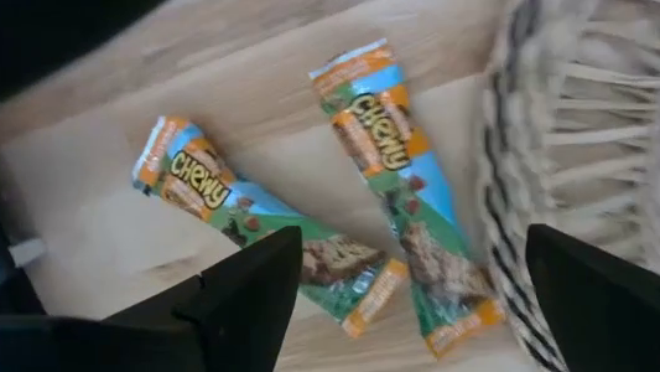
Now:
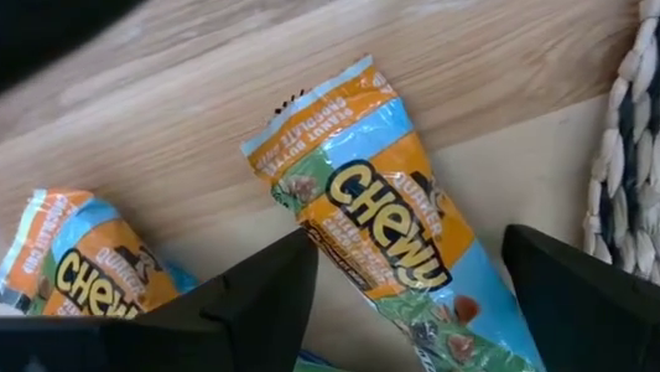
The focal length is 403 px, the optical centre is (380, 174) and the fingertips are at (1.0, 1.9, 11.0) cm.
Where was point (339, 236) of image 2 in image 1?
[353, 132]
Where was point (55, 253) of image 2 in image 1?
[170, 154]
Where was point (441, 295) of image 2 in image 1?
[404, 174]
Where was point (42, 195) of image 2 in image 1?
[163, 121]
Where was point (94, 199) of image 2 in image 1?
[190, 126]
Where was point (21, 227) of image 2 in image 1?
[149, 142]
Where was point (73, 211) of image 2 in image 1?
[179, 132]
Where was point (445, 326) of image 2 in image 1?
[404, 191]
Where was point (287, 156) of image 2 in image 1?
[331, 85]
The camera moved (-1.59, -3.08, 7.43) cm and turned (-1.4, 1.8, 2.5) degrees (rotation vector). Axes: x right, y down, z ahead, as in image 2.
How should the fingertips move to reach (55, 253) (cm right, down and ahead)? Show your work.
Match in image 1: (170, 154)
Lens distortion: small
With the camera's turn undone = (170, 154) rotated by (1.4, -1.8, -2.5) degrees = (152, 153)
Disparity in y = 153 − 253 = -100 px
Pixels from centre = 153 − 174 = -21 px
Depth = (focal length × move down − pixels from centre × move ahead) ÷ disparity = (403 × (-3.08) − (-21) × 7.43) ÷ (-100) = (-1241.24 − (-156.03)) ÷ (-100) = -1085.21 ÷ (-100) = 10.9 cm
Right of the camera ≈ -9.0 cm
Down from the camera ≈ 2.1 cm
Offset = (right, down, depth) − fingertips = (-9.0, 2.1, 10.9) − (1.0, 1.9, 11.0) = (-10.0, 0.2, -0.1) cm
Is that point where the fingertips would close? no
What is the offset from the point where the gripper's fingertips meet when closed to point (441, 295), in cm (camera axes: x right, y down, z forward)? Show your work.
Match in image 1: (404, 174)
Lens distortion: small
With the camera's turn undone = (404, 174) rotated by (1.4, -1.8, -2.5) degrees = (391, 163)
Disparity in y = 163 − 295 = -132 px
Pixels from centre = 163 − 174 = -11 px
Depth = (focal length × move down − pixels from centre × move ahead) ÷ disparity = (403 × (-3.08) − (-11) × 7.43) ÷ (-132) = (-1241.24 − (-81.73)) ÷ (-132) = -1159.51 ÷ (-132) = 8.8 cm
Right of the camera = (x − centre x) × depth ÷ focal length = (441 − 380) × 8.8 ÷ 403 = 1.3 cm
Down from the camera = (y − centre y) × depth ÷ focal length = (295 − 174) × 8.8 ÷ 403 = 2.6 cm
Offset = (right, down, depth) − fingertips = (1.3, 2.6, 8.8) − (1.0, 1.9, 11.0) = (0.3, 0.7, -2.2) cm
Is that point where the fingertips would close? yes
